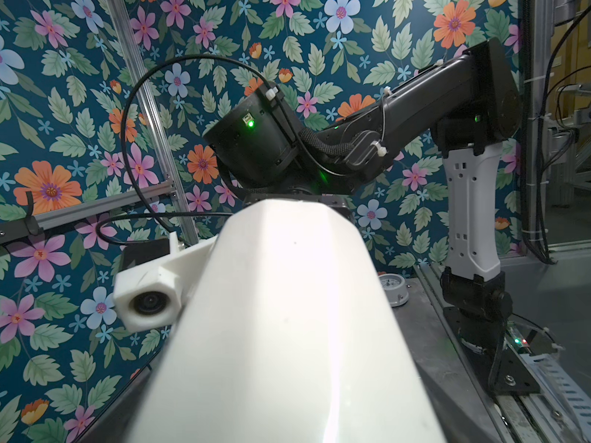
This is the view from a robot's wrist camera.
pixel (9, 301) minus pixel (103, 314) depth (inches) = -5.9
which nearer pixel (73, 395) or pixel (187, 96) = pixel (73, 395)
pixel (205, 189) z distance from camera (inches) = 33.2
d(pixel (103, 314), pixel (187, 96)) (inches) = 24.2
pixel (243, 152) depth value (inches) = 8.0
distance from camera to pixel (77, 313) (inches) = 20.6
